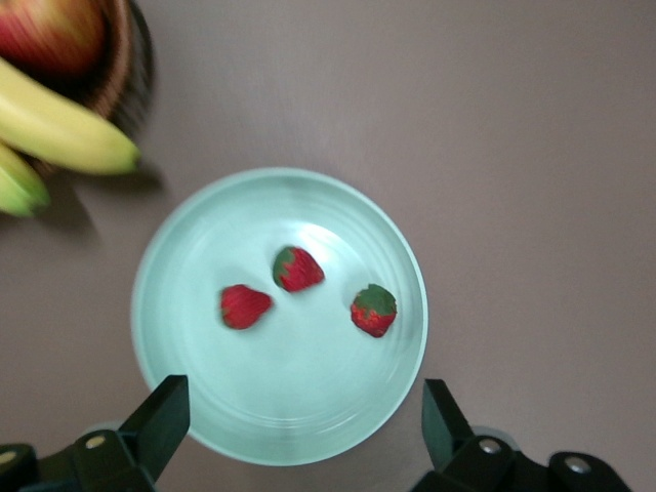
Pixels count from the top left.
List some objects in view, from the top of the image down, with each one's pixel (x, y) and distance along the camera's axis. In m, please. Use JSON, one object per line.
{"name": "red apple", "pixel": [54, 40], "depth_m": 0.242}
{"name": "brown wicker basket", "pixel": [103, 91], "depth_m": 0.270}
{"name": "yellow banana", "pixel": [36, 121], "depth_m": 0.230}
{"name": "yellow banana", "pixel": [23, 193], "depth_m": 0.236}
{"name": "red strawberry", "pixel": [294, 270], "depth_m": 0.263}
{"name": "red strawberry", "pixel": [241, 305], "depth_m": 0.265}
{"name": "red strawberry", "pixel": [373, 310], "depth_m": 0.261}
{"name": "light green plate", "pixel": [301, 385], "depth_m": 0.284}

